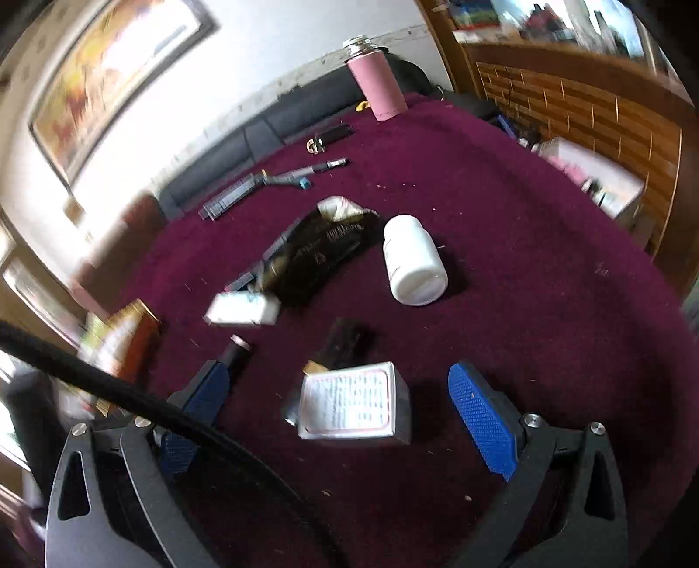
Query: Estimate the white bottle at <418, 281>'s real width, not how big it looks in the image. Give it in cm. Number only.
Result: 3.3
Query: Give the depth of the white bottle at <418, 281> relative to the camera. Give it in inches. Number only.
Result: 6.0
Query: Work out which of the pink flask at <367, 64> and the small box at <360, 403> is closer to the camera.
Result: small box
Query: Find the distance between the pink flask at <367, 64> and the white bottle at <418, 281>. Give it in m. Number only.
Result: 0.430
